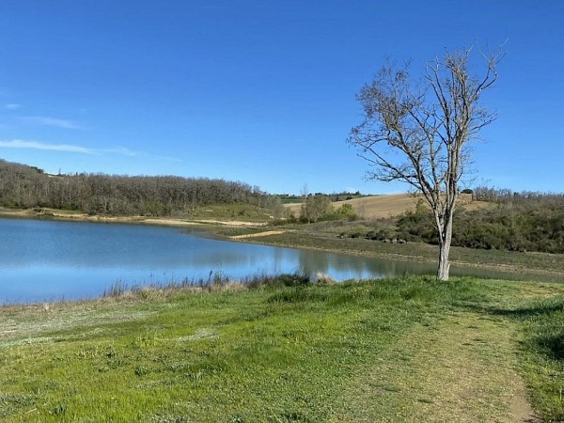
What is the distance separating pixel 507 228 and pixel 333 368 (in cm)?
5770

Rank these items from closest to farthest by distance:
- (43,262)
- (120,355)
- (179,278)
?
1. (120,355)
2. (179,278)
3. (43,262)

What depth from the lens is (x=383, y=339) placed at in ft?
28.7

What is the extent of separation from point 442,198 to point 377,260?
28080mm

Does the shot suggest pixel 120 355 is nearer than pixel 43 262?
Yes

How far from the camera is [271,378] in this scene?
6501mm

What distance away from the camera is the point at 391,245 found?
60.4 meters

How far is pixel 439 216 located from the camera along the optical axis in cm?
1973

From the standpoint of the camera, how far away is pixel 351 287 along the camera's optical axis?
17297 mm

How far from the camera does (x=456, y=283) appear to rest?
1647 centimetres

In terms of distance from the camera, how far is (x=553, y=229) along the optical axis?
57822 millimetres

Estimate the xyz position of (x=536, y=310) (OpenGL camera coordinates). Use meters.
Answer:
(5.90, -2.31, -11.80)

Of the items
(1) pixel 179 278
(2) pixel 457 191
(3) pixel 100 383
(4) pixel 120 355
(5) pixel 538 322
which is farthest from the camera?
(1) pixel 179 278

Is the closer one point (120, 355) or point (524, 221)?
point (120, 355)

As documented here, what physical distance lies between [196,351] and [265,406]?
10.3ft

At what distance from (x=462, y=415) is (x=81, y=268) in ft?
112

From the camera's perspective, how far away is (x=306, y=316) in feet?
36.8

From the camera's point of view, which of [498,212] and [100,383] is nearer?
[100,383]

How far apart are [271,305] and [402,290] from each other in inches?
153

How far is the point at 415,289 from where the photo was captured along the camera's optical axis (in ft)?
48.0

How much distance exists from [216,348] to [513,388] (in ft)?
14.9

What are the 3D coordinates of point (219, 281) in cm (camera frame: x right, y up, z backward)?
(-318, -356, -2461)

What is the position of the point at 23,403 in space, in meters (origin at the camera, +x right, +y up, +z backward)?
(-3.42, -2.54, -6.24)
